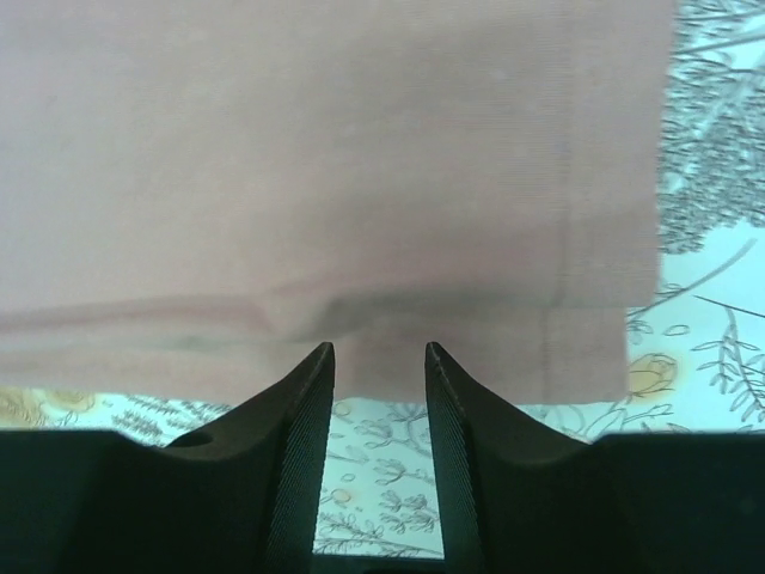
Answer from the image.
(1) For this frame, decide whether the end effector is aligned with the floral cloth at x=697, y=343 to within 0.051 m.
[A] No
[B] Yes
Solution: [A] No
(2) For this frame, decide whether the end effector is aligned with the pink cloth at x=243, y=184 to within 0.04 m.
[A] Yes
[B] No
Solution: [B] No
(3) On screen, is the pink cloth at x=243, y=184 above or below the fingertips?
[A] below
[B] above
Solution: [B] above
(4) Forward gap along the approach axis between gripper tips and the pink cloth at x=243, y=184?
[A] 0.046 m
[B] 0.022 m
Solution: [A] 0.046 m
